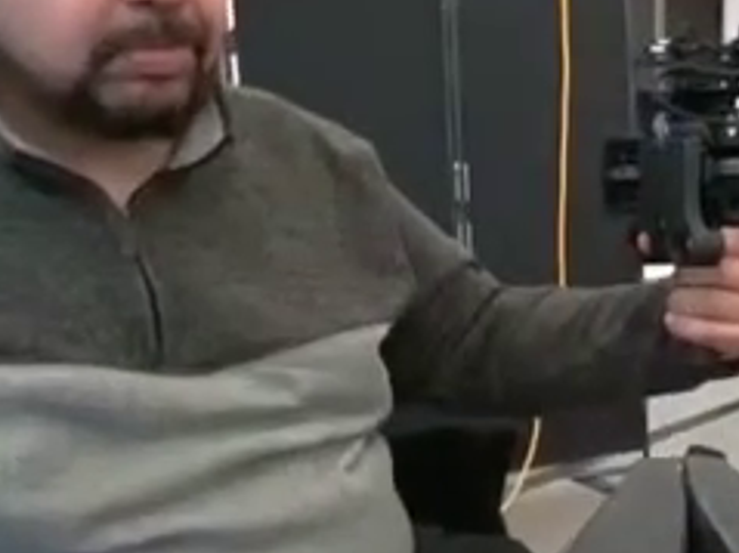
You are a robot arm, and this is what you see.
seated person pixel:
(112, 353)
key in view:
No.
